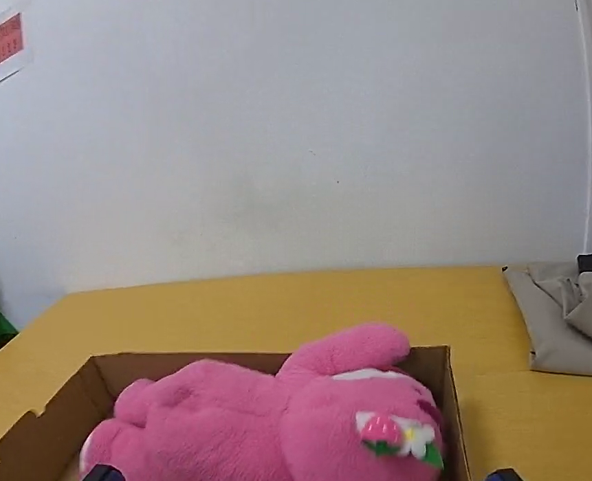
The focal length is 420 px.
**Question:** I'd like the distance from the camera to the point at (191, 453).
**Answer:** About 30.6 centimeters from the camera.

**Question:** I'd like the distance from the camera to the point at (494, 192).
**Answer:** About 81.2 centimeters from the camera.

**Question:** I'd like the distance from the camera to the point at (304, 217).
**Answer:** About 89.4 centimeters from the camera.

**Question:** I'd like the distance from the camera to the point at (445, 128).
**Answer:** About 79.4 centimeters from the camera.

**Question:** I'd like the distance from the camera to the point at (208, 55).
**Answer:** About 82.1 centimeters from the camera.

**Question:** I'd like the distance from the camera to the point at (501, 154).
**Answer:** About 78.7 centimeters from the camera.

